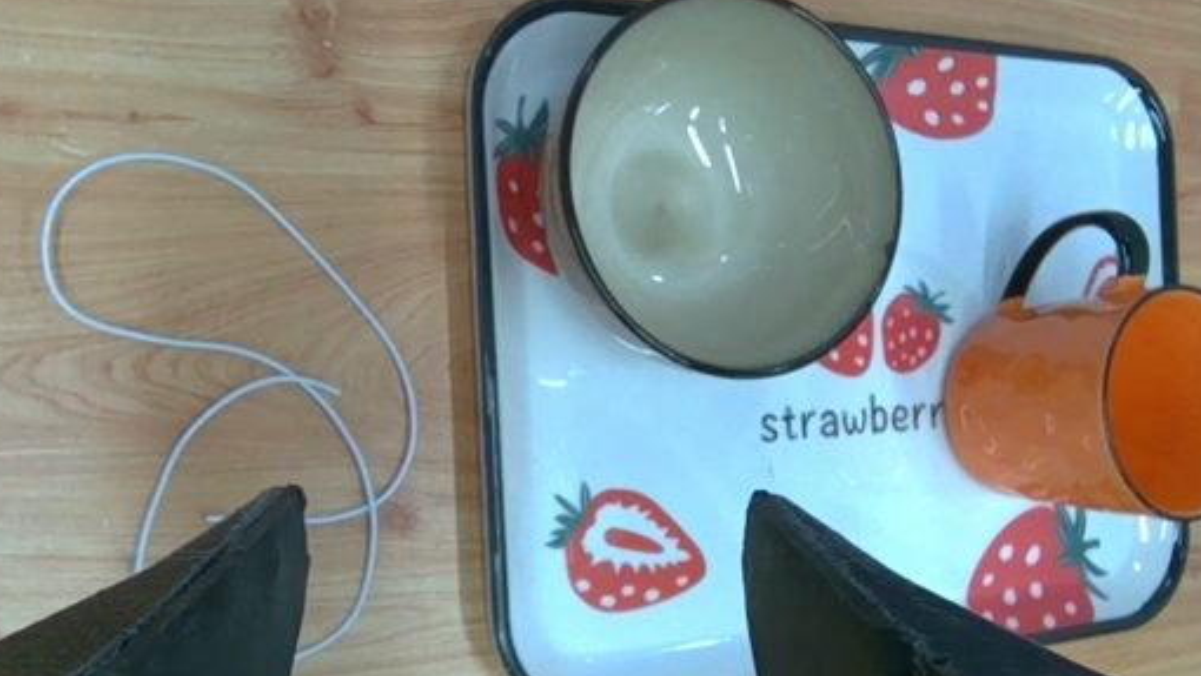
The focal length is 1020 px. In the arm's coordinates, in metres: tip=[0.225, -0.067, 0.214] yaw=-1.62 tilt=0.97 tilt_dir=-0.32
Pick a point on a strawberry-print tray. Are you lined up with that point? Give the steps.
Strawberry-print tray: at (629, 443)
Where the gripper would land, going straight down: (301, 466)
Gap right in the image ≈ 0.124 m
Gap up in the image ≈ 0.008 m
Image right, in the arm's axes = (cos(yaw), sin(yaw)) = (cos(-1.62), sin(-1.62)) = (-0.049, -0.999)
Image up, in the arm's axes = (-sin(yaw), cos(yaw)) = (0.999, -0.049)
Move = gap right * image right + gap up * image up = 0.124 * (-0.049, -0.999) + 0.008 * (0.999, -0.049) = (0.002, -0.124) m
Goal = tip + move = (0.225, -0.067) + (0.002, -0.124) = (0.227, -0.191) m
Distance to move = sqrt(0.002^2 + (-0.124)^2) = 0.124 m
Lined up (within 0.02 m)? 0.124 >= 0.02, so no
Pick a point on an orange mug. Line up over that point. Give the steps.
Orange mug: at (1103, 385)
Where the gripper would land, going straight down: (301, 466)
Gap right in the image ≈ 0.272 m
Gap up in the image ≈ 0.032 m
Image right, in the arm's axes = (cos(yaw), sin(yaw)) = (cos(-1.62), sin(-1.62)) = (-0.049, -0.999)
Image up, in the arm's axes = (-sin(yaw), cos(yaw)) = (0.999, -0.049)
Move = gap right * image right + gap up * image up = 0.272 * (-0.049, -0.999) + 0.032 * (0.999, -0.049) = (0.019, -0.273) m
Goal = tip + move = (0.225, -0.067) + (0.019, -0.273) = (0.244, -0.340) m
Distance to move = sqrt(0.019^2 + (-0.273)^2) = 0.274 m
Lined up already (within 0.02 m)? 0.274 >= 0.02, so no
